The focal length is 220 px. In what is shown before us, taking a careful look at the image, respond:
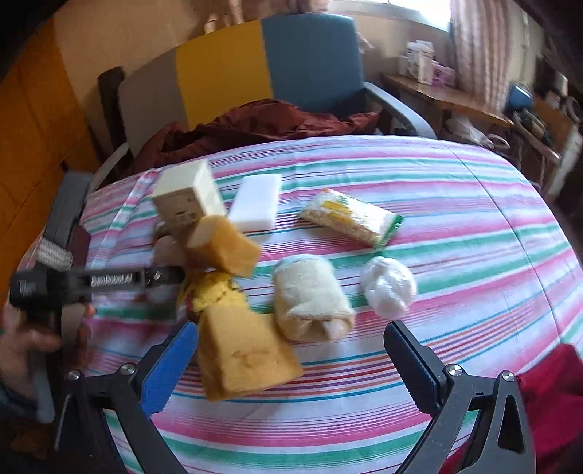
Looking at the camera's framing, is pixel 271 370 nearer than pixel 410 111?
Yes

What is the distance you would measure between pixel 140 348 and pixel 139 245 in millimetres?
160

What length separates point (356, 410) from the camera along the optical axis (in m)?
0.138

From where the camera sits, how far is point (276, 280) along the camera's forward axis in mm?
185

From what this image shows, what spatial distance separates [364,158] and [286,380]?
1.111 feet

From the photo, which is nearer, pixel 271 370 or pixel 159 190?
pixel 271 370

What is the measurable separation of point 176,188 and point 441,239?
0.947 ft

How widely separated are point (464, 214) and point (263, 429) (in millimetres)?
342

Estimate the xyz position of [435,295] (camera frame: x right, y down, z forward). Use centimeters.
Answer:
(14.3, 3.9, 18.5)

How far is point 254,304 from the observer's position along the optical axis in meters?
0.209

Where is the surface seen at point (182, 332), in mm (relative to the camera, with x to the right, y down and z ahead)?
(-51, 36, 92)

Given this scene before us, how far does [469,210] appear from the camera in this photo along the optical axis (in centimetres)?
24.2

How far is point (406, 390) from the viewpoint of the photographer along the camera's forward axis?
14.0 centimetres

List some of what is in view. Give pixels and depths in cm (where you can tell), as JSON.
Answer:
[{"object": "chair", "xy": [310, 58]}, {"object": "white plastic ball", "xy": [388, 288], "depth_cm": 16.7}, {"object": "yellow sponge", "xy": [248, 357], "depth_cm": 13.0}, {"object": "cluttered wooden desk", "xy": [448, 98], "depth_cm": 53.5}, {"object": "rolled cream towel", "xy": [310, 299], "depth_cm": 16.1}, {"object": "rust-red garment", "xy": [255, 128], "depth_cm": 46.1}]

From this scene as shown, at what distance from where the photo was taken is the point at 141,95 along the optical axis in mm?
651

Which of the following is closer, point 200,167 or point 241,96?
point 200,167

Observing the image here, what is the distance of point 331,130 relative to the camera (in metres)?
0.452

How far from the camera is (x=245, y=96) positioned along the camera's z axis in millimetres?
714
